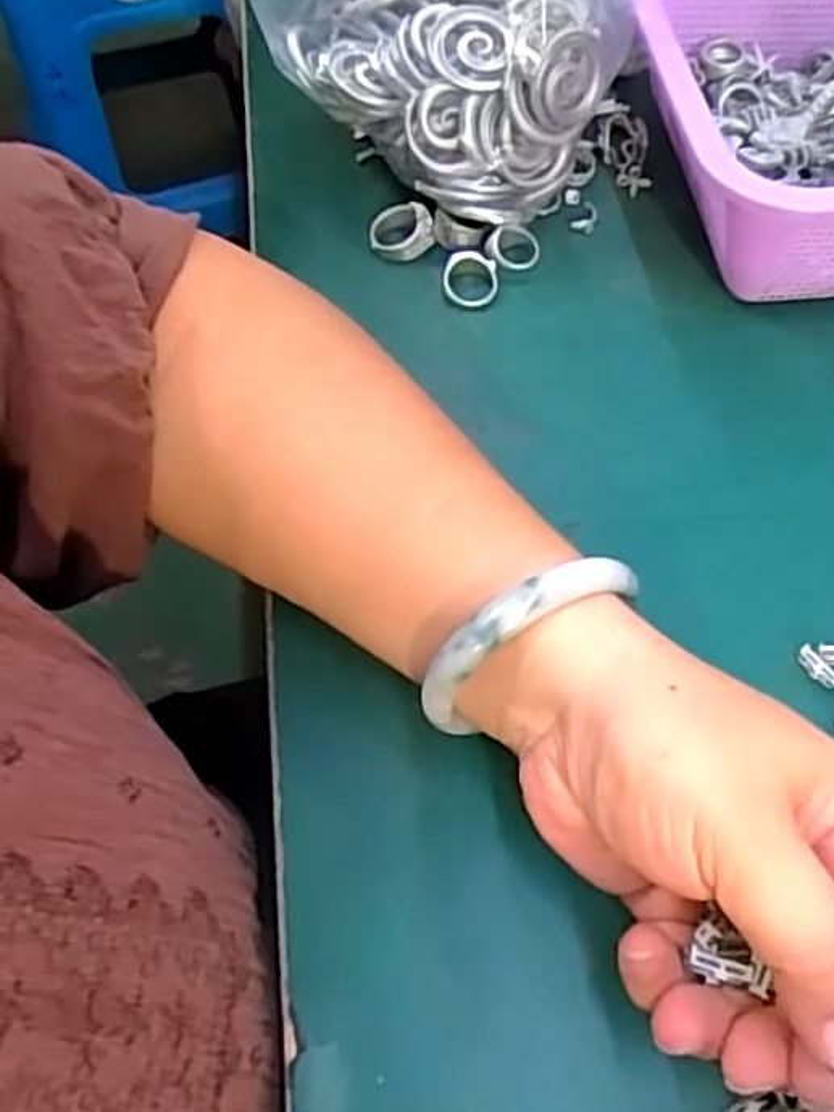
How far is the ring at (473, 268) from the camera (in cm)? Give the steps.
Opposite edges: (470, 249), (470, 310)
Actual size: about 2.6 cm
Size in the image = 310 - 249 = 61 px
Focal length: about 920 px
Distance from the camera = focal length * actual size / size in the image = 920 * 2.6 / 61 = 39.2 cm
